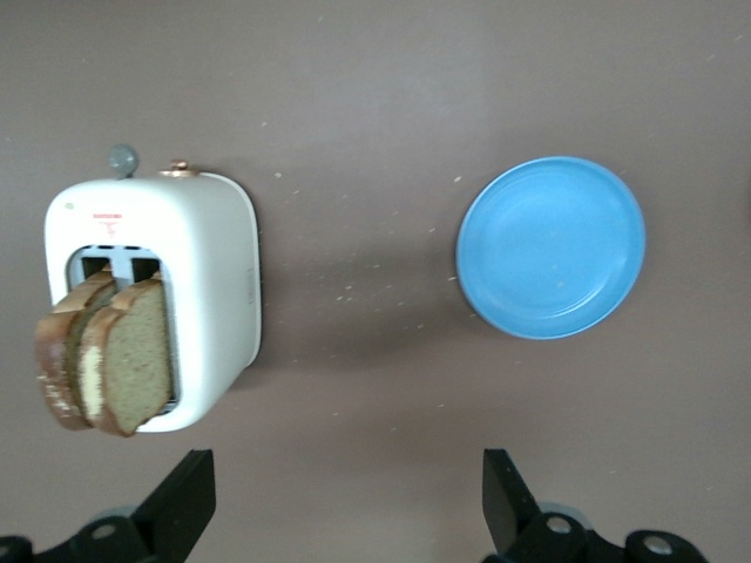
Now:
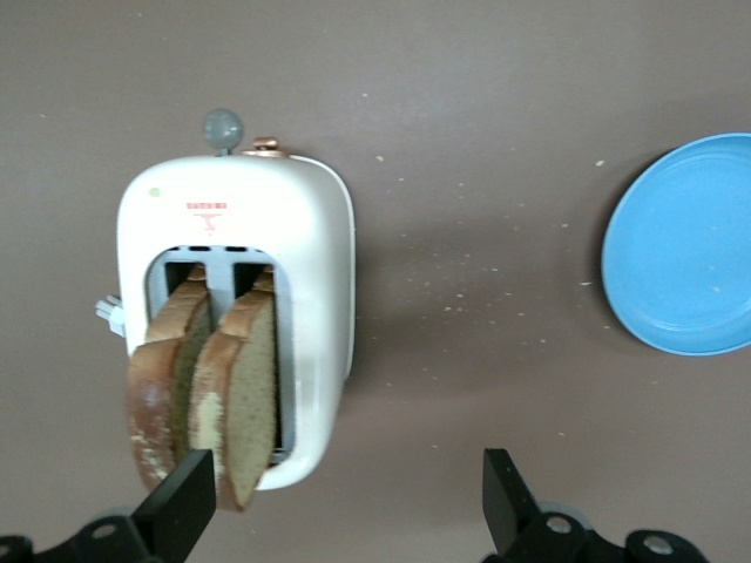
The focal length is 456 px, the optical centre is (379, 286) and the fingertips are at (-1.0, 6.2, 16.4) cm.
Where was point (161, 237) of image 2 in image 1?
[75, 238]
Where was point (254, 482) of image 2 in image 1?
[141, 419]
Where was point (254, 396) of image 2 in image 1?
[140, 355]
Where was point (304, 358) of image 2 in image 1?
[186, 329]
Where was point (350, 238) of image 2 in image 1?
[252, 240]
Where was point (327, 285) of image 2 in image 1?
[204, 276]
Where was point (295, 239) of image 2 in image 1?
[174, 241]
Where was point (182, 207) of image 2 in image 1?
[90, 216]
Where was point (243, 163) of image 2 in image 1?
[136, 185]
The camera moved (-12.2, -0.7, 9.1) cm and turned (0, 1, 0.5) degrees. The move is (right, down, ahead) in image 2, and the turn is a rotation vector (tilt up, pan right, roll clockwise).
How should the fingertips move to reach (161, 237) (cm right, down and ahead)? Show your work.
In image 1: (75, 238)
Lens distortion: small
Without the rotation = (75, 238) rotated by (0, -1, -0.5) degrees = (63, 240)
Parallax in x = 63 - 161 = -98 px
Pixels from centre = 63 - 379 = -316 px
Depth = (focal length · move right - pixels from centre · move ahead) / parallax = (456 · (-12.2) - (-316) · 9.1) / (-98) = (-5563.2 - (-2875.6)) / (-98) = -2687.6 / (-98) = 27.4 cm
Right of the camera = (x - centre x) · depth / focal length = (161 - 379) · 27.4 / 456 = -13.1 cm
Down from the camera = (y - centre y) · depth / focal length = (237 - 286) · 27.4 / 456 = -2.9 cm
Offset = (right, down, depth) - fingertips = (-13.1, -2.9, 27.4) - (-1.0, 6.2, 16.4) = (-12.1, -9.1, 11.0) cm
Between the fingers? no
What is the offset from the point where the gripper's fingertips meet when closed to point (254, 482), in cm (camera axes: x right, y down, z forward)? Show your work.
In image 1: (141, 419)
Lens distortion: small
Without the rotation = (141, 419) rotated by (0, -1, -0.5) degrees = (132, 422)
Parallax in x = 132 - 254 = -122 px
Pixels from centre = 132 - 379 = -247 px
Depth = (focal length · move right - pixels from centre · move ahead) / parallax = (456 · (-12.2) - (-247) · 9.1) / (-122) = (-5563.2 - (-2247.7)) / (-122) = -3315.5 / (-122) = 27.2 cm
Right of the camera ≈ -7.5 cm
Down from the camera ≈ 11.8 cm
Offset = (right, down, depth) - fingertips = (-7.5, 11.8, 27.2) - (-1.0, 6.2, 16.4) = (-6.5, 5.6, 10.8) cm
Between the fingers? no
